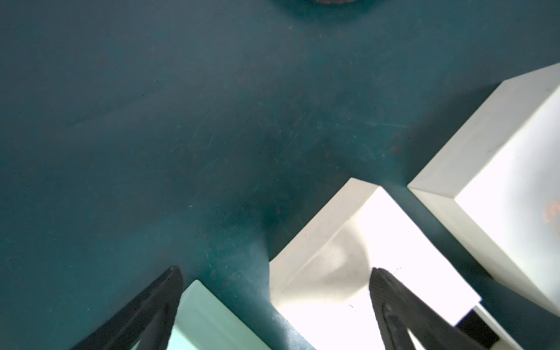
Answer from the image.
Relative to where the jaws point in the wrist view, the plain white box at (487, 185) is 3.8 cm up.
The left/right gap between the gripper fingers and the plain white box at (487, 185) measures 10.3 cm right.
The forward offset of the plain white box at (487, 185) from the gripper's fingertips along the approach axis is 2.0 cm.
